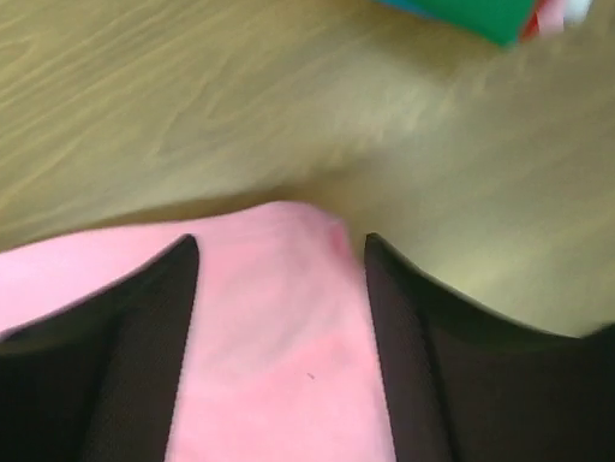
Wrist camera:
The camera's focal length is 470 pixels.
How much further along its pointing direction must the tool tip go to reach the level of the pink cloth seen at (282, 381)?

1.8 cm.

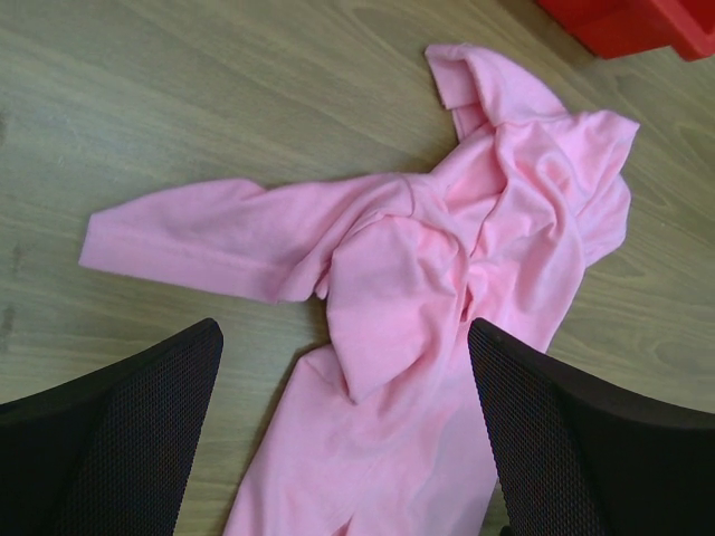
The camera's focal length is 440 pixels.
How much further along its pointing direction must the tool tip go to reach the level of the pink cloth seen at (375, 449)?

2.2 cm.

